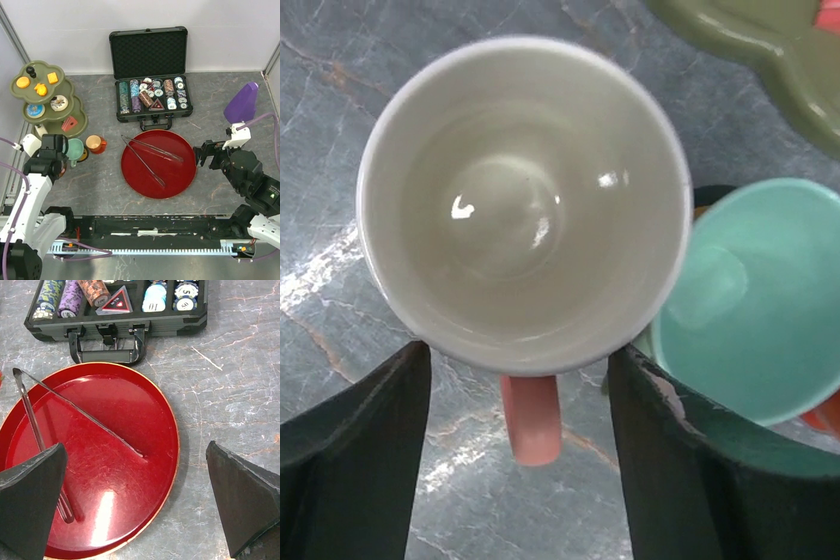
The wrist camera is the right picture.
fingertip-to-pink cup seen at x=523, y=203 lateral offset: 0.2 centimetres right
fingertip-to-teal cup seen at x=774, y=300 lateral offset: 11.6 centimetres right
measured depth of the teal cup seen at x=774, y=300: 23.2 centimetres
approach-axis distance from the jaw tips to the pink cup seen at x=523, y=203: 4.2 centimetres
